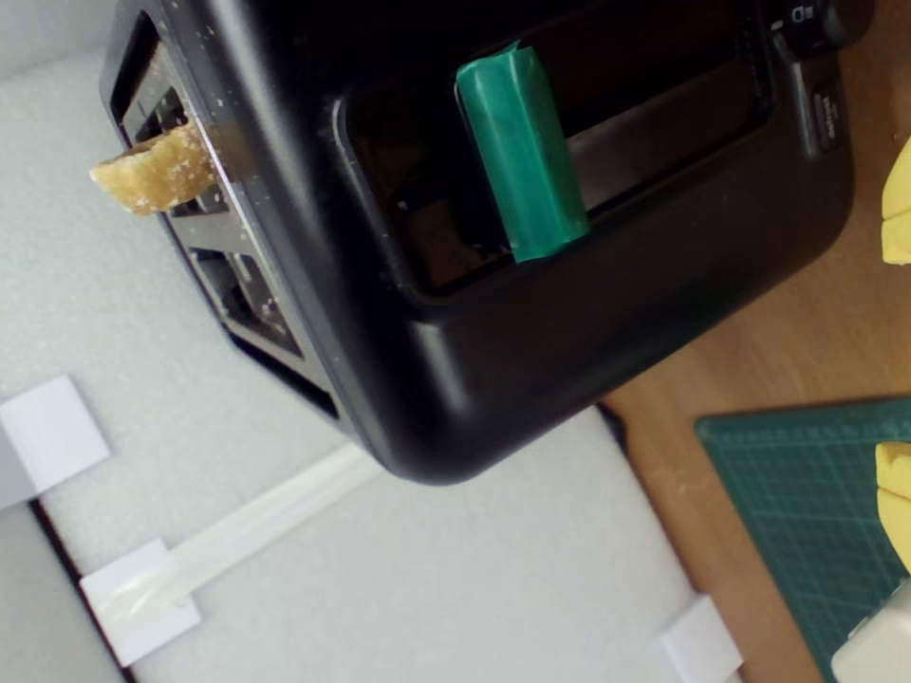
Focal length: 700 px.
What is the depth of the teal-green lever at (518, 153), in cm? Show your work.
Physical span ~ 2.6 cm
Edges: (482, 166), (564, 138)
Span in the image = sqrt((564 - 482)**2 + (166 - 138)**2) = 87 px
Depth = focal length * physical span / span in the image = 700 * 2.6 / 87 = 20.9 cm
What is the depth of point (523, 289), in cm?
24.3
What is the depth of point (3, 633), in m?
0.463
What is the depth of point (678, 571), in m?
0.701
